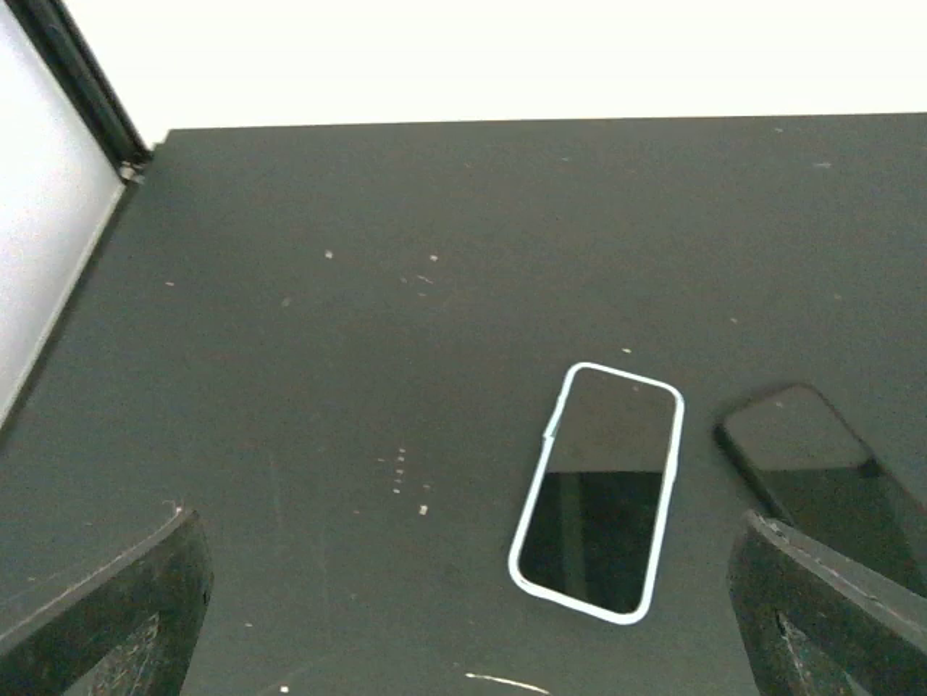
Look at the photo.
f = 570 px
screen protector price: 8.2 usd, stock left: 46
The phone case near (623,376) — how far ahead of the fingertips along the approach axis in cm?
26.1 centimeters
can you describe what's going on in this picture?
two phone-like items lie on a dark, speckled surface, one with a white border and the other all dark. the tips of two dark gripper fingers poke in from the bottom corners. there's a bright white background at the top and a pale panel with a black edge on the left.
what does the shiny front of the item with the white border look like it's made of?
glass or glossy plastic
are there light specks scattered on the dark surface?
yes, there are small light specks and marks scattered across it.
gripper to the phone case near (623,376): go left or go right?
right
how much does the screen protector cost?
the screen protector costs 8.2 usd.
